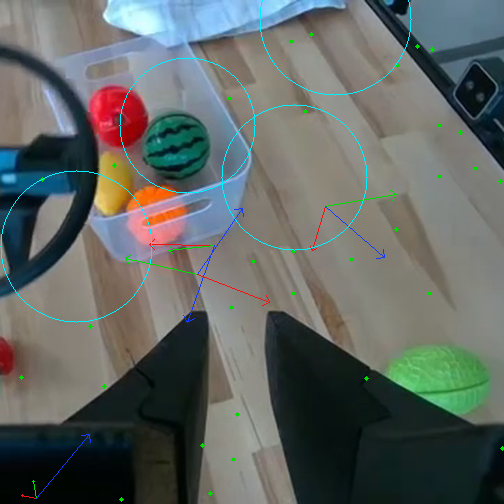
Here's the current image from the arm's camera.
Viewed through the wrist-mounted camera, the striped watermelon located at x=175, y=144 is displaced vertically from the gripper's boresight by 12 mm up.
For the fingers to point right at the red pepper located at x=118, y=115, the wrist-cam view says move up.
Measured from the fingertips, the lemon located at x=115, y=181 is 314 mm away.
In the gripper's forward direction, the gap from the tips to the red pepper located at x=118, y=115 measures 363 mm.
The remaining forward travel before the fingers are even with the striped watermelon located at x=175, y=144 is 312 mm.
